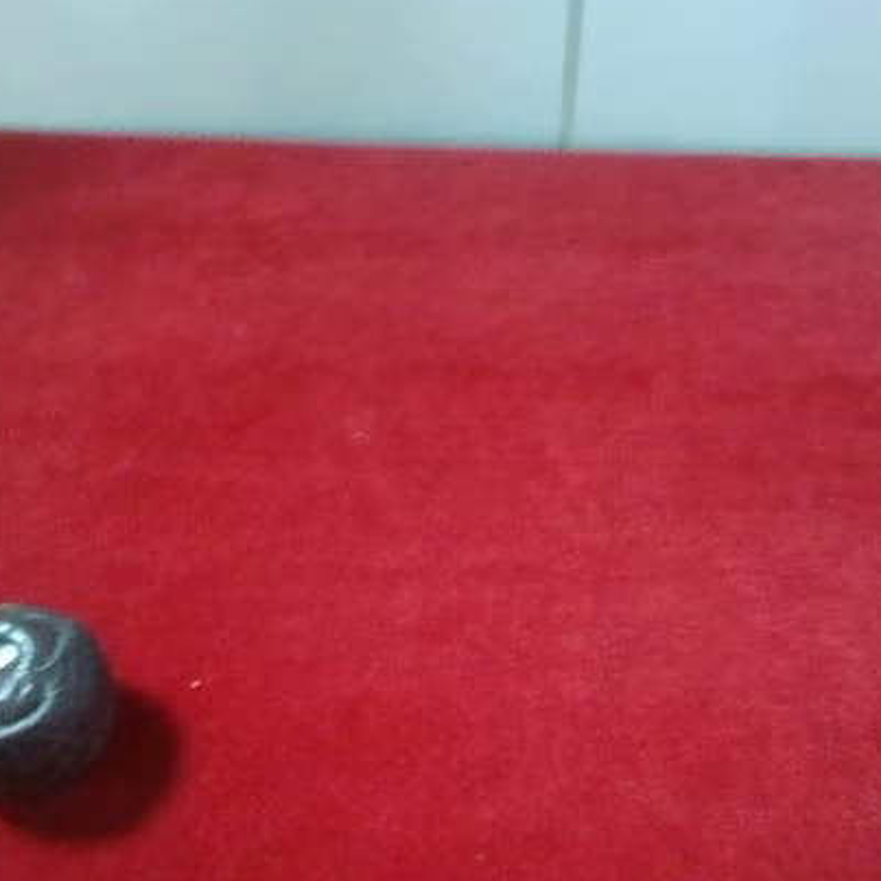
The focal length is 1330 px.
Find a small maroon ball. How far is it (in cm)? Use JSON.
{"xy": [14, 694], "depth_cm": 39.8}
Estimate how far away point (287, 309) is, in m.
0.58
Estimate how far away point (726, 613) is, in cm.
47.4
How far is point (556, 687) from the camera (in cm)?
45.5
